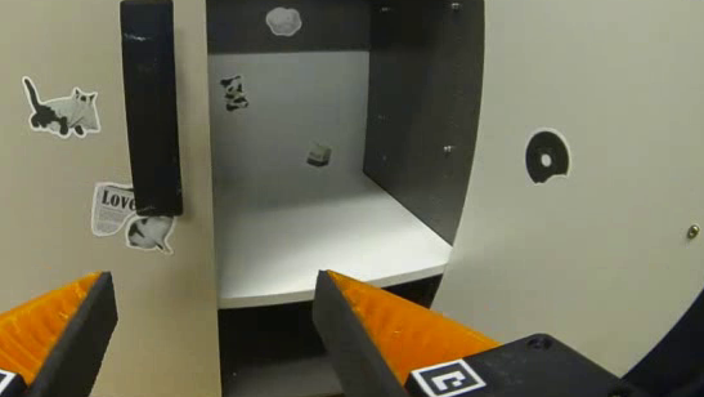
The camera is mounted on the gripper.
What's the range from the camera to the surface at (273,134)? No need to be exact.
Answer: Roughly 59 cm.
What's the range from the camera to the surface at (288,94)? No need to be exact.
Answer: Roughly 57 cm.
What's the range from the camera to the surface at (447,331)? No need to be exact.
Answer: Roughly 12 cm.
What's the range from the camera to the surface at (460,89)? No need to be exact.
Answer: Roughly 39 cm.
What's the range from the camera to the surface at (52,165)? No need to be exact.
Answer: Roughly 22 cm.
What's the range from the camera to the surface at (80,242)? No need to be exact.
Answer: Roughly 26 cm.
